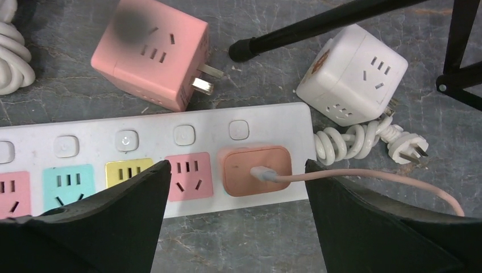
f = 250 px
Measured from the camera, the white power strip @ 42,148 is 6.8 in away.
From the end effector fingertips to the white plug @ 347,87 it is 3.9 in.
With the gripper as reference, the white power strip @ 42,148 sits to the left.
